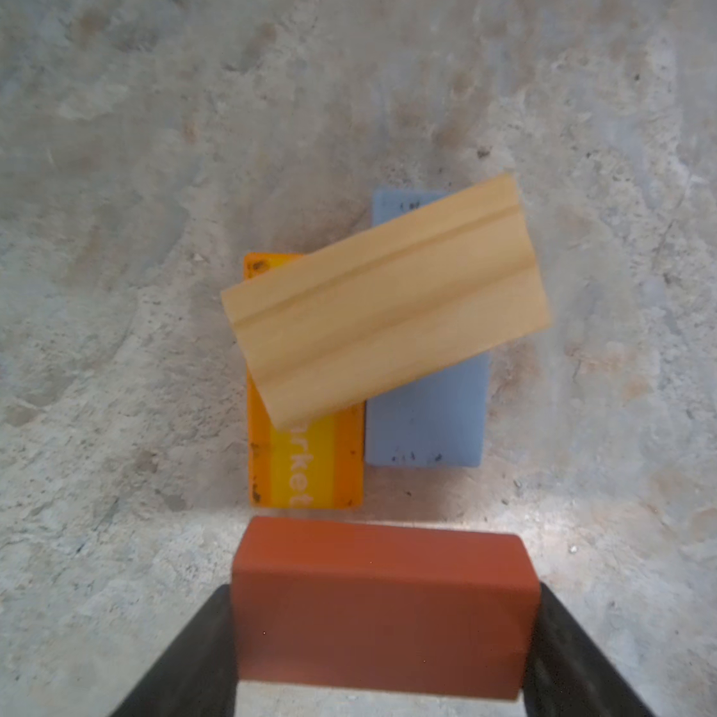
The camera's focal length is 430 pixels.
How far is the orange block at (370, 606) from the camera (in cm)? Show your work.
Physical size ≈ 6.0 cm
Opposite edges: (231, 596), (534, 619)
Apparent size = √((534 - 231)² + (619 - 596)²) = 304 px
Depth = focal length · physical size / apparent size = 430 · 6.0 / 304 = 8.5 cm
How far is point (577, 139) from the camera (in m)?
0.108
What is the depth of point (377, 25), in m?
0.103
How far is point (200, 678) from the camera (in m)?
0.072
